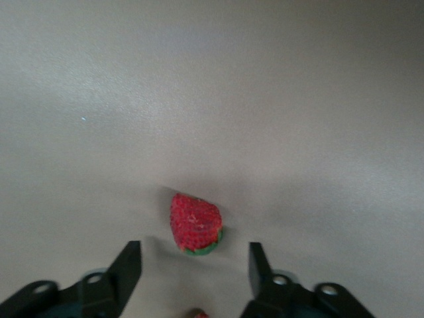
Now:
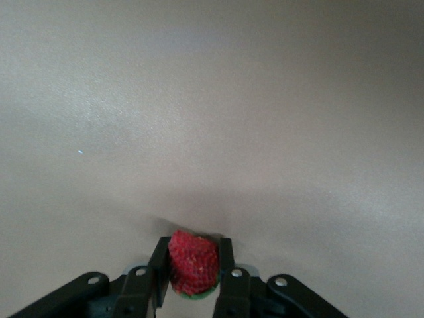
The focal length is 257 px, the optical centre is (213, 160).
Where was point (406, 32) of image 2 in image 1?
out of view
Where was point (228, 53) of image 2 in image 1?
[222, 20]
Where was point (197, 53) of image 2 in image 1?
[192, 20]
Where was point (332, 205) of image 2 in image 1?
[324, 166]
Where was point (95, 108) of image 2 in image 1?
[96, 76]
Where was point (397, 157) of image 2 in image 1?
[388, 118]
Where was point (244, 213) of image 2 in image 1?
[240, 174]
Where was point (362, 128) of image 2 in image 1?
[353, 91]
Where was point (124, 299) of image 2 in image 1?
on the gripper
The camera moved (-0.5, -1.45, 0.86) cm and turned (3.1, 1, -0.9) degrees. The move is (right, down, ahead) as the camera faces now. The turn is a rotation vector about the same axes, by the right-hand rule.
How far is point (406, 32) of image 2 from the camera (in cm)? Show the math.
Match in image 1: out of view, so can't triangulate
Depth by eye ≈ 16.0 cm
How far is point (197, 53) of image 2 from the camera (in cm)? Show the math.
Match in image 1: (192, 20)
Lens distortion: small
Without the rotation = (192, 20) rotated by (-3.1, -1, 0.9) degrees = (190, 37)
Shift in y = 37 − 53 = -16 px
Pixels from centre = 37 − 160 = -123 px
Depth = (focal length × move down − pixels from centre × move ahead) ÷ shift = (257 × (-1.45) − (-123) × 0.86) ÷ (-16) = (-372.65 − (-105.78)) ÷ (-16) = -266.87 ÷ (-16) = 16.7 cm
